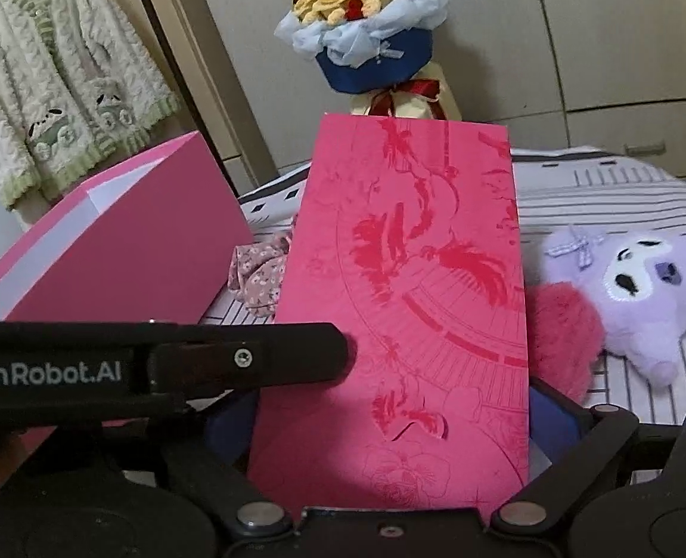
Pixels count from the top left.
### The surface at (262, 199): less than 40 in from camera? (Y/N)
Y

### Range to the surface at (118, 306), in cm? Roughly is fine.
The camera is 26 cm from the surface at (118, 306).

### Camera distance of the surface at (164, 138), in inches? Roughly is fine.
It's about 47 in away.

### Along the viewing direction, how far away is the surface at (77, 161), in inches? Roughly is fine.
37 in, roughly.

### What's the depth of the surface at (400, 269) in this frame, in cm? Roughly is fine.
It's about 15 cm away.

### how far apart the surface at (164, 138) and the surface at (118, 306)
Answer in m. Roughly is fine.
About 1.09 m apart.

